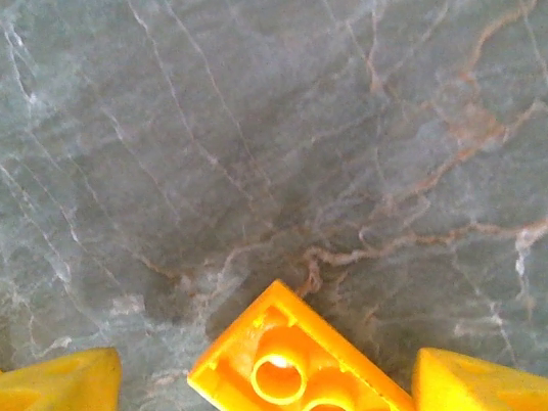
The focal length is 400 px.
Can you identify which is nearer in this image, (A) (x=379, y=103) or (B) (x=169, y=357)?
(A) (x=379, y=103)

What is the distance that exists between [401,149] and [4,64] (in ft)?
0.319

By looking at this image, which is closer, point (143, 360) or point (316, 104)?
point (316, 104)

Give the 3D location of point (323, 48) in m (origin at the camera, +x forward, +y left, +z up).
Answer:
(0.087, -0.011, 0.034)

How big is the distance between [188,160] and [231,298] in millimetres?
37

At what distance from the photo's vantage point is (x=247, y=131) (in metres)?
0.093

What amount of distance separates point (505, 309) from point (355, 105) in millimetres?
60

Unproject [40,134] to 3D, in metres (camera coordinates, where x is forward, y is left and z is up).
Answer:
(0.100, 0.059, 0.018)

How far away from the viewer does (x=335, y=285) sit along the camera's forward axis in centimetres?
9.8

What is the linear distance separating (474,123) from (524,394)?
5.4 centimetres

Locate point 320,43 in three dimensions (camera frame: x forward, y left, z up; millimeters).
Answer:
(87, -10, 35)

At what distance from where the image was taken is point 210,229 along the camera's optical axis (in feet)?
0.326

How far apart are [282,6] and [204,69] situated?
22mm

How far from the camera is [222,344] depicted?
0.095 m

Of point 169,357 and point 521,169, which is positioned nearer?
point 521,169

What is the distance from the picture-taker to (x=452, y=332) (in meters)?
0.097

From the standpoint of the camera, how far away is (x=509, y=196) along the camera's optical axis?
89mm

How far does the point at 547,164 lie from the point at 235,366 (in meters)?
0.087

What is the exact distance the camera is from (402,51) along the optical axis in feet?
0.281

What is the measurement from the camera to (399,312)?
98 millimetres

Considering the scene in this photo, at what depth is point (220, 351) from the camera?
3.72 inches
